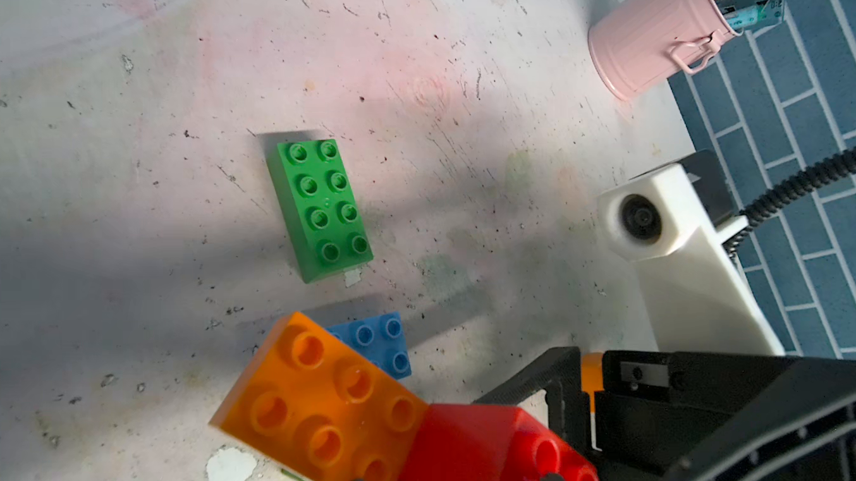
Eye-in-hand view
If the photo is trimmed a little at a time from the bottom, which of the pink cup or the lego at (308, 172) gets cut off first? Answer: The lego
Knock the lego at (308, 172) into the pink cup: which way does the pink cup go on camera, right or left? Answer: Right
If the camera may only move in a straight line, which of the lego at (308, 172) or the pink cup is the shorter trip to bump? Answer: The lego
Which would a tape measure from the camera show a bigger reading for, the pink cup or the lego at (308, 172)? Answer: The pink cup
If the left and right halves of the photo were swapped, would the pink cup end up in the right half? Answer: No
